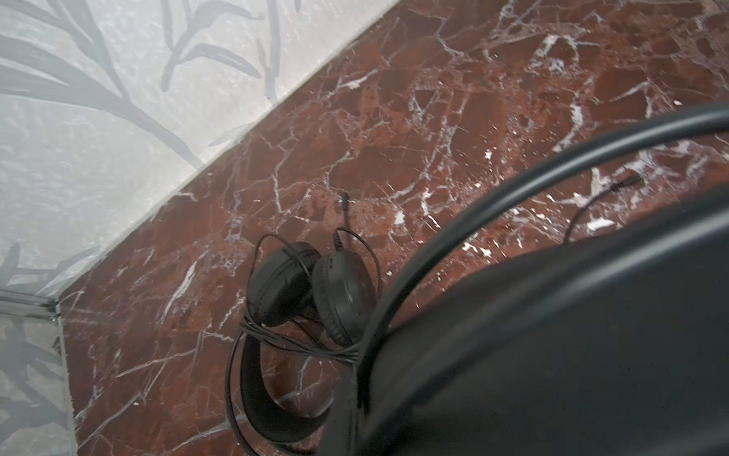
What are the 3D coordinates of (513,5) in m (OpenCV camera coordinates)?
(0.281, -0.391, 0.512)

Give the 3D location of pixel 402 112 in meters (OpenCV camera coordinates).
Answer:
(0.067, -0.189, 0.482)

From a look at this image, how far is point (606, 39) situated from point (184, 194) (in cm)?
77.8

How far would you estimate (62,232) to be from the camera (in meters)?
0.512

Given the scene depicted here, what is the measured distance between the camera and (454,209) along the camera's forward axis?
0.386 m

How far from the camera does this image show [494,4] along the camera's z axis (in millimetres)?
526

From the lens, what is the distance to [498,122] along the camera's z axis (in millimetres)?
421

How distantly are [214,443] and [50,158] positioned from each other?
48.0 centimetres

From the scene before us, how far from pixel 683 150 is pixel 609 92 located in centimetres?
11.7

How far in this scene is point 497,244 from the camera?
1.154 feet

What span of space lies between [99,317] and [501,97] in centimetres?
76.2

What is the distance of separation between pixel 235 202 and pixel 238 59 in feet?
0.838

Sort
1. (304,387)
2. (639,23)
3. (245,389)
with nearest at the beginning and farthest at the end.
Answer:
1. (245,389)
2. (304,387)
3. (639,23)

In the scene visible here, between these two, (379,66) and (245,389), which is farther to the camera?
(379,66)

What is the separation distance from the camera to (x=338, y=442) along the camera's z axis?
0.213 feet

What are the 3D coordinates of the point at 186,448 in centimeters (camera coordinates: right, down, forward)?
(-22.9, 26.5, 35.7)

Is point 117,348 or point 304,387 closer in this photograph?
point 304,387

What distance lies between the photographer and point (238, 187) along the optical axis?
20.35 inches

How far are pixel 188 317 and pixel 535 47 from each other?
2.299 ft

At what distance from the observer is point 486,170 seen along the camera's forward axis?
1.300ft

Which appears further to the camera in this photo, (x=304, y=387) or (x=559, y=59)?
(x=559, y=59)

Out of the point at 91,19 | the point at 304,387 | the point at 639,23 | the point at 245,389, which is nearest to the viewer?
the point at 245,389

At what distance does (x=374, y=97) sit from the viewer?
51.4 centimetres
